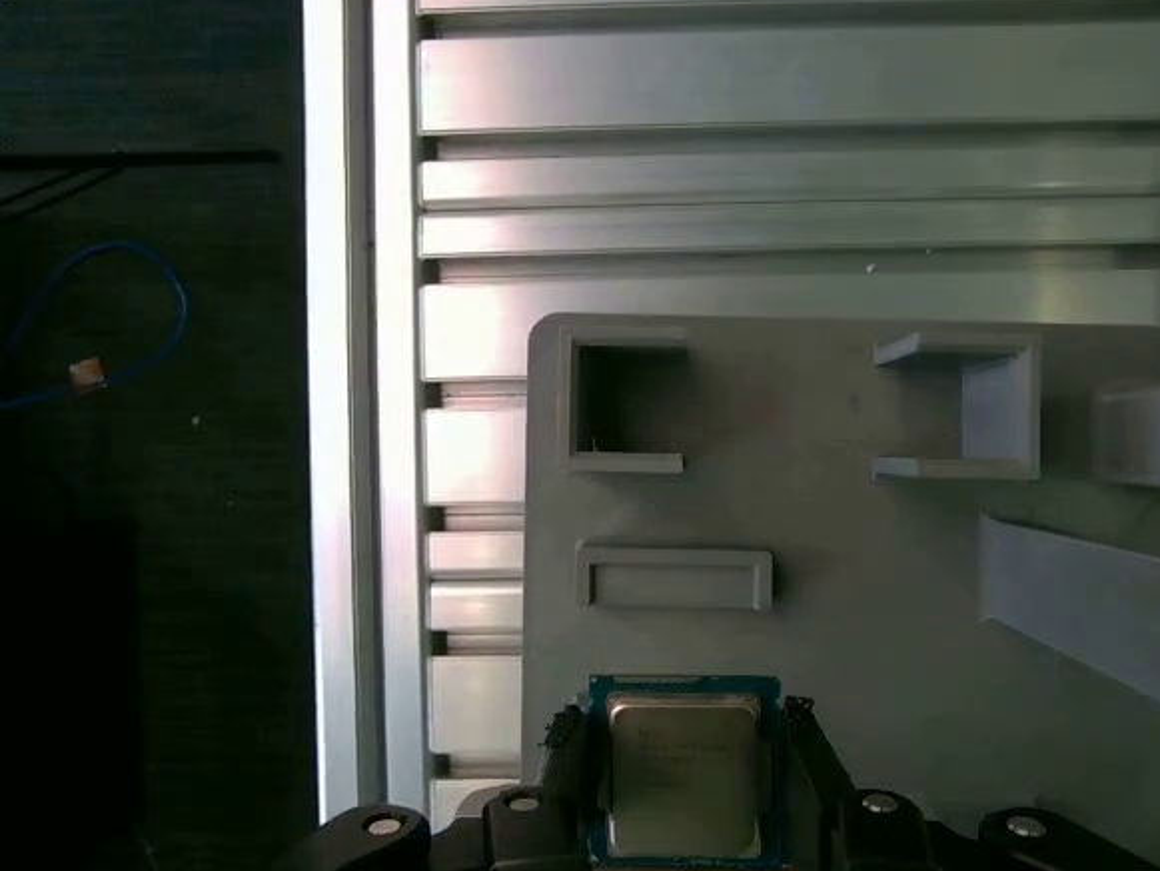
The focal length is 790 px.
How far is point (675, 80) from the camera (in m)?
0.254
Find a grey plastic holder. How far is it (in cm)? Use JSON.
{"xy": [995, 364], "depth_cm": 22.2}
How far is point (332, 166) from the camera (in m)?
0.255
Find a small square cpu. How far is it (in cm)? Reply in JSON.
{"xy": [689, 764], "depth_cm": 15.0}
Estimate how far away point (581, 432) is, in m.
0.218
